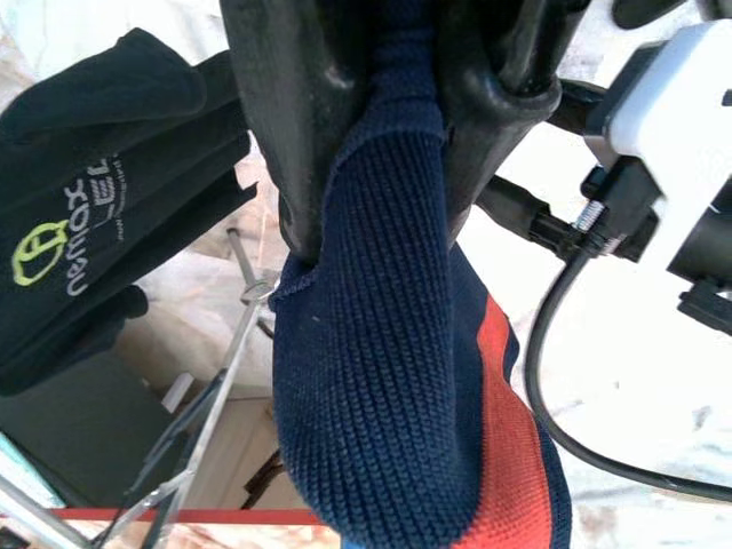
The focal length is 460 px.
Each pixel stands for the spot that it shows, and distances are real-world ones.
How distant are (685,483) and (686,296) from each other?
0.076 metres

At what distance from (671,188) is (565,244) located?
3.5 cm

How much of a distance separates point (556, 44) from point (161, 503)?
0.732 m

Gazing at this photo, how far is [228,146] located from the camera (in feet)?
2.413

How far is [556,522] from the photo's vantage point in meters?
0.072

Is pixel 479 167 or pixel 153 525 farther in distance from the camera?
pixel 153 525

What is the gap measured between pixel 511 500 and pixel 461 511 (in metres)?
0.011

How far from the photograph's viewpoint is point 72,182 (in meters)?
0.469

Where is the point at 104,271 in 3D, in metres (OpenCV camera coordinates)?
(-0.357, -0.014, 0.622)

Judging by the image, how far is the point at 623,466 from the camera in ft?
0.598

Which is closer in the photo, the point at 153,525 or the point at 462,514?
the point at 462,514

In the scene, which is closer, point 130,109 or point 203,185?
point 130,109

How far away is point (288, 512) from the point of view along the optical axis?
0.597 m

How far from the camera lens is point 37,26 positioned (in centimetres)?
96.1

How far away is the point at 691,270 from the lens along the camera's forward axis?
17.6 cm

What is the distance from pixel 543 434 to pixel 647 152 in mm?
98

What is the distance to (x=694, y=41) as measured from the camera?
0.425ft

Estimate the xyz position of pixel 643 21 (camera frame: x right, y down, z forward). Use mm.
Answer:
(446, -421, 739)

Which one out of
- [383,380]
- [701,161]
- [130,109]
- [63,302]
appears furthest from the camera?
[63,302]

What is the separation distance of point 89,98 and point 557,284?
0.420m

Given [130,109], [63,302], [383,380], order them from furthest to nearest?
[63,302], [130,109], [383,380]

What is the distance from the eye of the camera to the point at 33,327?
51.6 centimetres

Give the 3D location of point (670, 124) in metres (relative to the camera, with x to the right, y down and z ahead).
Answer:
(0.088, -0.046, 0.132)
